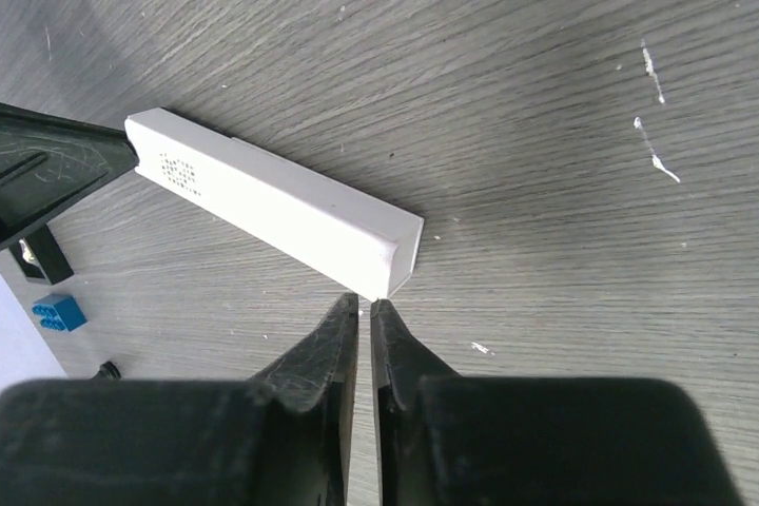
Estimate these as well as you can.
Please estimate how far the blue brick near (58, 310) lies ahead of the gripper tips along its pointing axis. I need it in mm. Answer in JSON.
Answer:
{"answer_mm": 158}
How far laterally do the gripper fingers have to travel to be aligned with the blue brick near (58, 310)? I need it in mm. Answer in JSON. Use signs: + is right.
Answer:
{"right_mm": -307}
